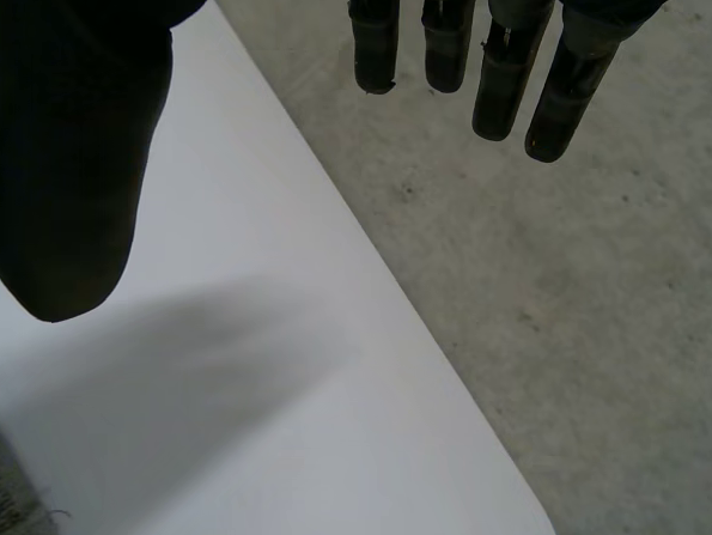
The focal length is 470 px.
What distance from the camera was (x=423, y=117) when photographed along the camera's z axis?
561 mm

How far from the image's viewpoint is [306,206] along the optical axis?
0.534 m

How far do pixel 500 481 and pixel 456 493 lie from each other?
0.094 meters

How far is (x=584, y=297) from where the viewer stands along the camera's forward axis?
513mm

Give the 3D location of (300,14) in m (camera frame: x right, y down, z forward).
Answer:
(-0.072, -0.331, 0.606)

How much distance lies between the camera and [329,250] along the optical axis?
52.1 centimetres

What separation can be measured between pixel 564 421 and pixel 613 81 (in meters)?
0.372

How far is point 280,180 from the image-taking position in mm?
520

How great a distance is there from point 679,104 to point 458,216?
0.242 meters

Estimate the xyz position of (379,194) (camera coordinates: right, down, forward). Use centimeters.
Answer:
(3.0, -9.2, 59.6)

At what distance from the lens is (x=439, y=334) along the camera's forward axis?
0.586 metres

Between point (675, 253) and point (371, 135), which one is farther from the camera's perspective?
point (371, 135)

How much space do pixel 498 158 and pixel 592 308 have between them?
19.4cm

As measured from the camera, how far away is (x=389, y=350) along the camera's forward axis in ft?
1.630

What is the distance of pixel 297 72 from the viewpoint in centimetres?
62.0

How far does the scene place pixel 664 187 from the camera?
1.541 ft

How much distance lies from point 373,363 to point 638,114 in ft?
1.199

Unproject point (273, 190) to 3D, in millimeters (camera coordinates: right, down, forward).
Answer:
(-88, -82, 501)

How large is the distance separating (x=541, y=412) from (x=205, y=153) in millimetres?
464
